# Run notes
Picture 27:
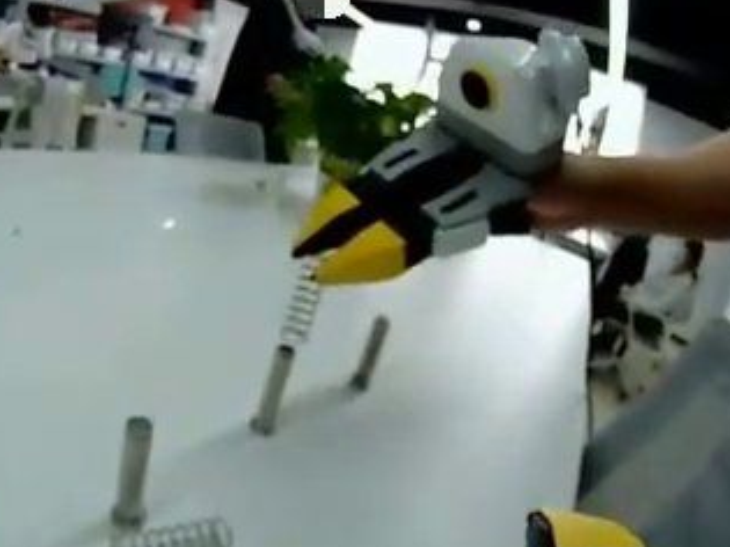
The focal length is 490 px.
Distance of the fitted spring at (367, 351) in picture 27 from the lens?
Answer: 14.6 inches, roughly.
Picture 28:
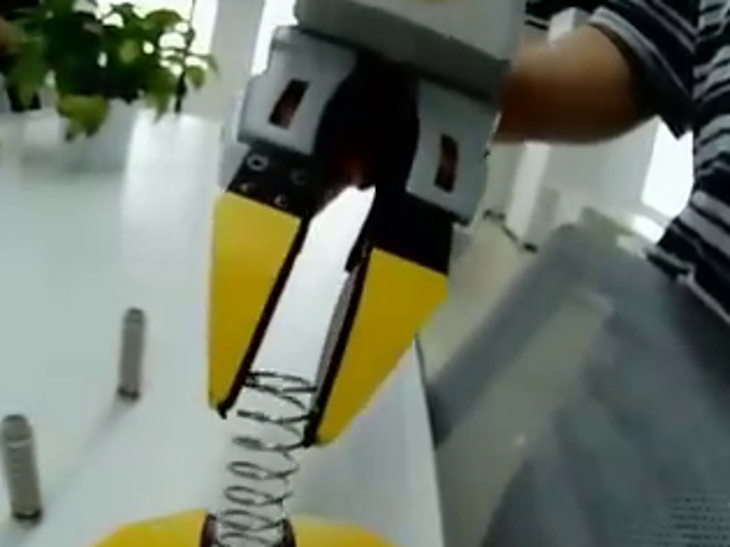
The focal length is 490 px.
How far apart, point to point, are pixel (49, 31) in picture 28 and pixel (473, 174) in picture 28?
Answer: ~32.1 inches
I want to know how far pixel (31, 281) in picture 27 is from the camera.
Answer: Pixel (31, 281) in picture 27 sits about 14.2 inches away.
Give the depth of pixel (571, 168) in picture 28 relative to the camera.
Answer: 168.2 inches or so.
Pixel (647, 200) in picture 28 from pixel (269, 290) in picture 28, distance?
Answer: 169.3 inches or so.
